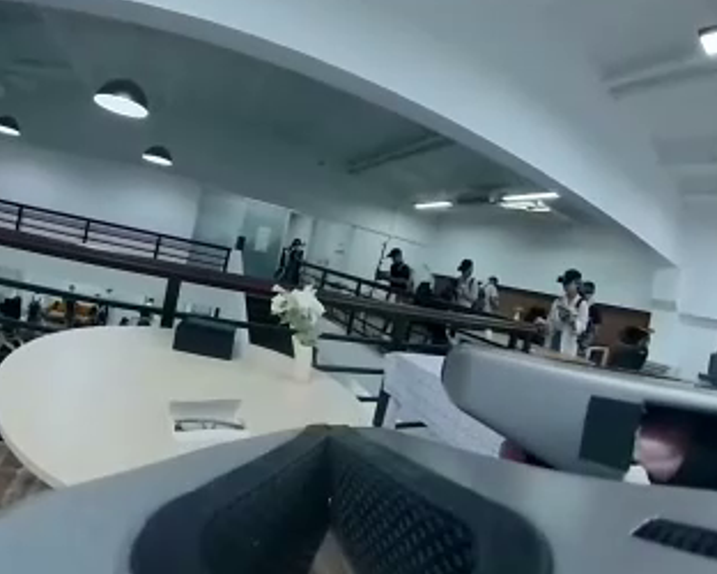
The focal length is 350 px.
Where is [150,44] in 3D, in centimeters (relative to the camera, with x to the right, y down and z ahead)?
(-236.5, -278.8, 302.0)

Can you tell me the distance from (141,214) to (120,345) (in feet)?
17.34

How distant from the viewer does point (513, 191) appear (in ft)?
18.25

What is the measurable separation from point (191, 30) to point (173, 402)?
5.371 feet

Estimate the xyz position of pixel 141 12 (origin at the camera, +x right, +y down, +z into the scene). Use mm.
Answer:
(-974, -1251, 1119)

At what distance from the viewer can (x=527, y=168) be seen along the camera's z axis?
7.663 feet

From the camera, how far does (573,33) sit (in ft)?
7.67

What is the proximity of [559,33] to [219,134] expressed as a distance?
5.10 m

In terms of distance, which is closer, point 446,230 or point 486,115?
point 486,115

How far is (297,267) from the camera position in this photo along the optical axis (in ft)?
20.49

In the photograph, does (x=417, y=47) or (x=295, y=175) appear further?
(x=295, y=175)

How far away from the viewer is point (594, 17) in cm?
206.2

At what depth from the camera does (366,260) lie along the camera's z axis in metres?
6.92

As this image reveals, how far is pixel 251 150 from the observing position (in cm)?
559.6

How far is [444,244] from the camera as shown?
24.309 feet

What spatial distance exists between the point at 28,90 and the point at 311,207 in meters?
5.37

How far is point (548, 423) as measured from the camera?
10.0 cm

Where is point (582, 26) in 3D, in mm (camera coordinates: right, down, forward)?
(1939, -2116, 2204)

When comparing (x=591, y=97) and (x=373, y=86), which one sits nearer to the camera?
(x=373, y=86)

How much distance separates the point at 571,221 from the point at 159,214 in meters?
7.21

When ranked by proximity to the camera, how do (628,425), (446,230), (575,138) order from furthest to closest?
(446,230)
(575,138)
(628,425)

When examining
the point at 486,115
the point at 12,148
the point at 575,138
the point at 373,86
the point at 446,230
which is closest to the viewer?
the point at 373,86

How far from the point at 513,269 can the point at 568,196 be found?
3.93m
